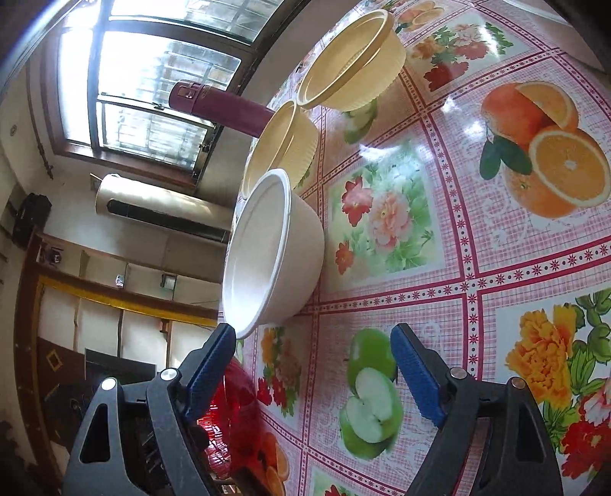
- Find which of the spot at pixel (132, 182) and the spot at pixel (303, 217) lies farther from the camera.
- The spot at pixel (132, 182).
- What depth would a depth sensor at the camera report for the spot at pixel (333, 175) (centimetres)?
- 20.6 centimeters.
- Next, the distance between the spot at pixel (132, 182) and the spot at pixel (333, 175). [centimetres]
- 204.2 centimeters.
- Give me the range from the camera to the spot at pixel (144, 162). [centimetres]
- 159.0 centimeters.
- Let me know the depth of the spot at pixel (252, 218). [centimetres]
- 25.1 centimeters.
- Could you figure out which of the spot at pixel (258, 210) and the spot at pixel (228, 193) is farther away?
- The spot at pixel (228, 193).
